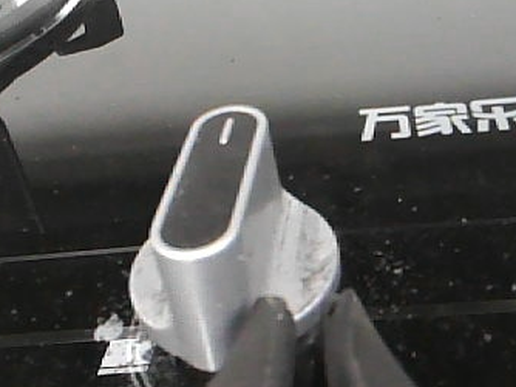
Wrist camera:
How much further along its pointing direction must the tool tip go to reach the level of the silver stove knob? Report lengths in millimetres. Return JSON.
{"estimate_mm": 16}
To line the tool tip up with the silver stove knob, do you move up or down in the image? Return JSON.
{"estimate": "up"}
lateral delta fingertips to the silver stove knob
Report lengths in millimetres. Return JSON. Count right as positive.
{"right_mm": -14}
